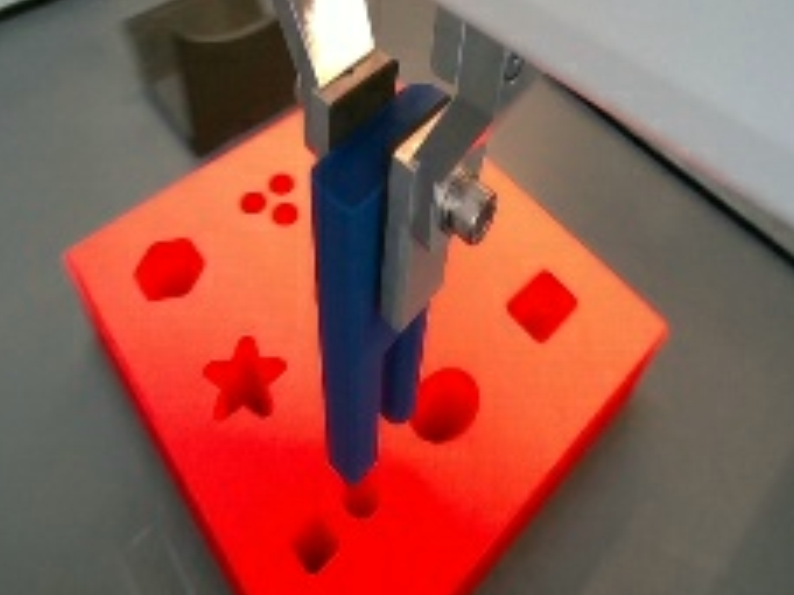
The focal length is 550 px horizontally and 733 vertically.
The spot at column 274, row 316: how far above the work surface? ~5.0 cm
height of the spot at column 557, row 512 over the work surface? ~0.0 cm
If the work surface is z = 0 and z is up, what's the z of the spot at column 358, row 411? ~12.8 cm
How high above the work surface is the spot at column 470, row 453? ~4.9 cm
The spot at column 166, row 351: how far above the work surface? ~5.0 cm
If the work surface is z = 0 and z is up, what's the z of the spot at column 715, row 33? ~23.1 cm
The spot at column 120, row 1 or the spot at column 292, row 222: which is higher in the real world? the spot at column 292, row 222
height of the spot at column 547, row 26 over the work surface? ~22.6 cm
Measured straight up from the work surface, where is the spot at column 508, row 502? ~4.9 cm
